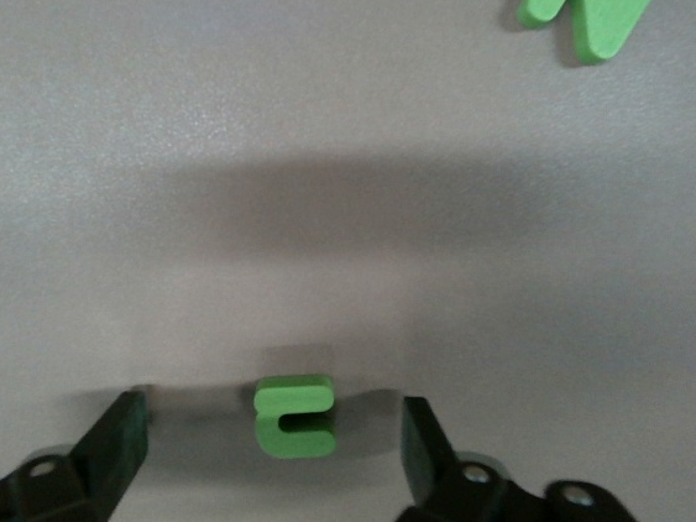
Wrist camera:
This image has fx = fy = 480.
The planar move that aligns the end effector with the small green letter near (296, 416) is 0.008 meters right and 0.008 meters up.
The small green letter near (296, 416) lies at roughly 0.152 meters from the camera.
